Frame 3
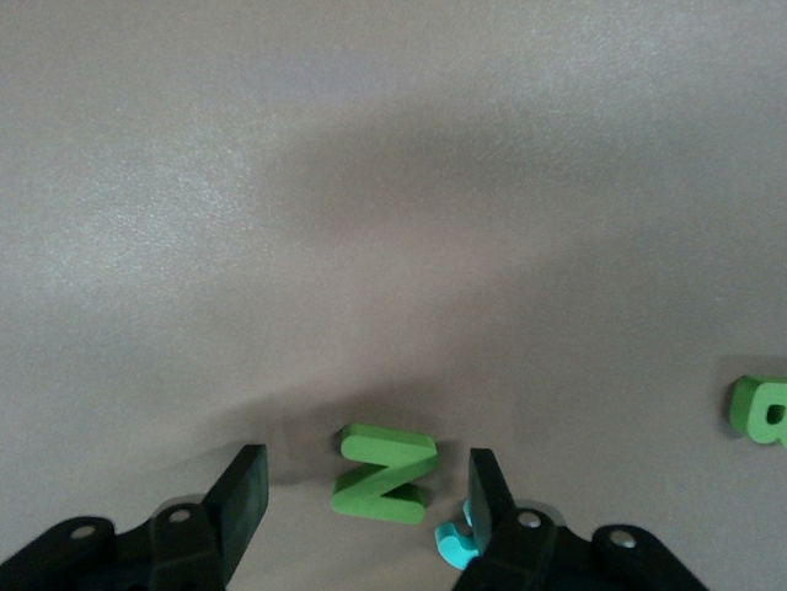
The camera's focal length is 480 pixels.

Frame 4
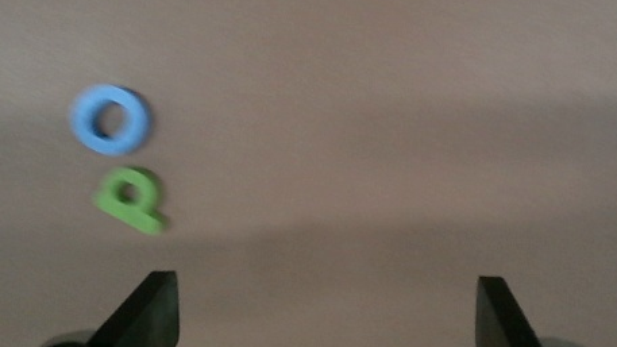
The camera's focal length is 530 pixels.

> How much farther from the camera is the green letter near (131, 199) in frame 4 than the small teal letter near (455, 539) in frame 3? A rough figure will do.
9 cm
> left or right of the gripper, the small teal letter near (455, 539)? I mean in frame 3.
Right
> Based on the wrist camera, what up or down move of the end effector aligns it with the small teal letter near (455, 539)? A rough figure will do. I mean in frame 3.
2 cm down
